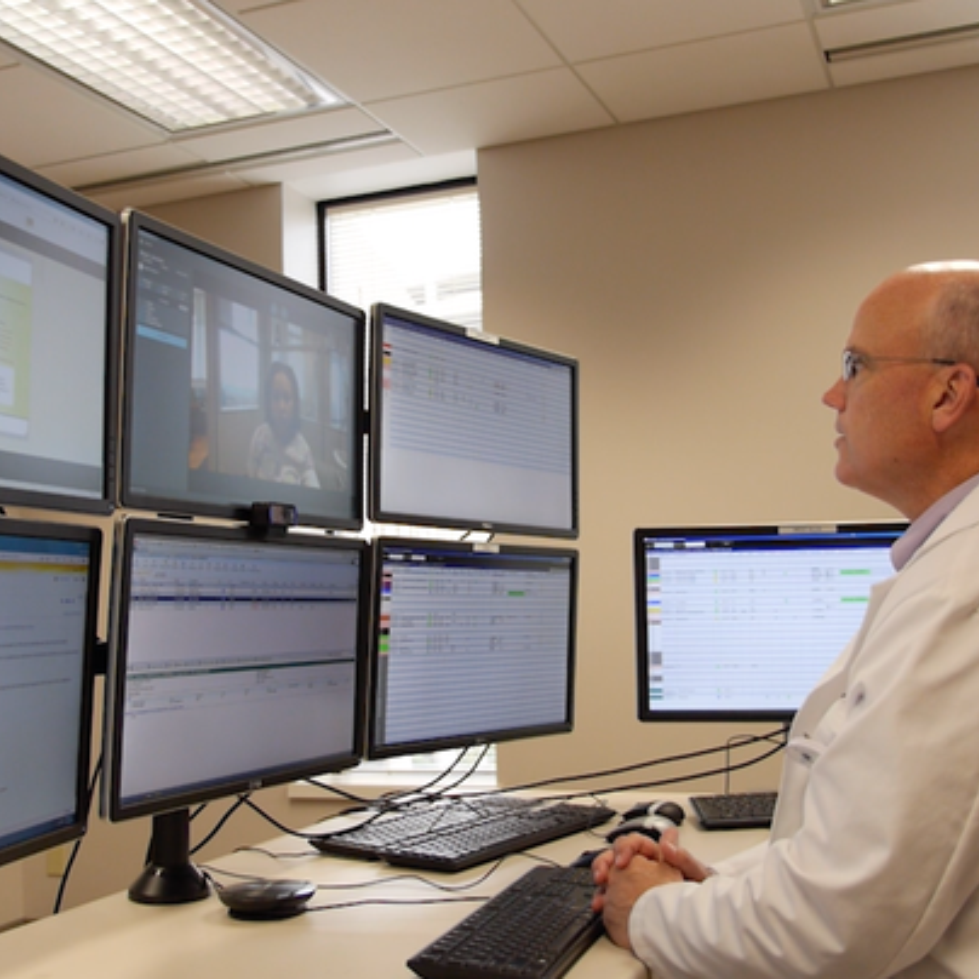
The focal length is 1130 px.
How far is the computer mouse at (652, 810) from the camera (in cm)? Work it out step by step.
Endpoints: (624, 812), (685, 817)
Actual size ≈ 10.5 cm
Apparent size = √((685 - 624)² + (817 - 812)²) = 61 px
Distance from the camera = focal length × actual size / apparent size = 1130 × 10.5 / 61 = 194.5 cm
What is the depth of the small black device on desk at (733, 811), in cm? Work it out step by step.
Endpoints: (690, 805), (776, 801)
Actual size ≈ 14.7 cm
Apparent size = √((776 - 690)² + (805 - 801)²) = 86 px
Distance from the camera = focal length × actual size / apparent size = 1130 × 14.7 / 86 = 193.2 cm
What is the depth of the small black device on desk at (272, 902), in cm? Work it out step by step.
Endpoints: (218, 894), (315, 894)
Actual size ≈ 11.4 cm
Apparent size = 315 - 218 = 97 px
Distance from the camera = focal length × actual size / apparent size = 1130 × 11.4 / 97 = 132.8 cm
